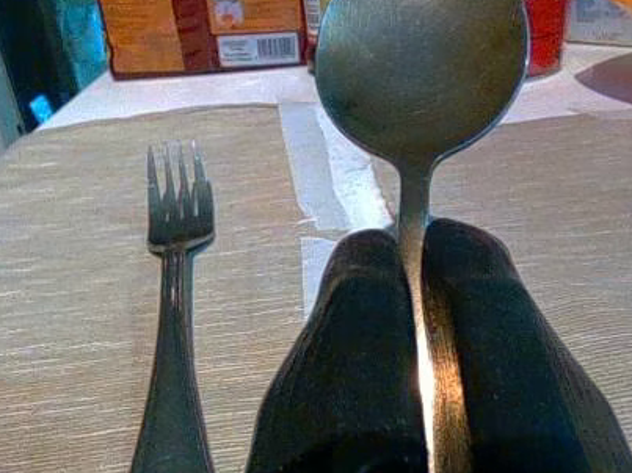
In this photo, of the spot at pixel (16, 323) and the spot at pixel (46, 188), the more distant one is the spot at pixel (46, 188).
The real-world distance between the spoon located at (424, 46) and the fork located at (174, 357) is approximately 4 inches.
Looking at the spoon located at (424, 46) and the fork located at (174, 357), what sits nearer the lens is the spoon.
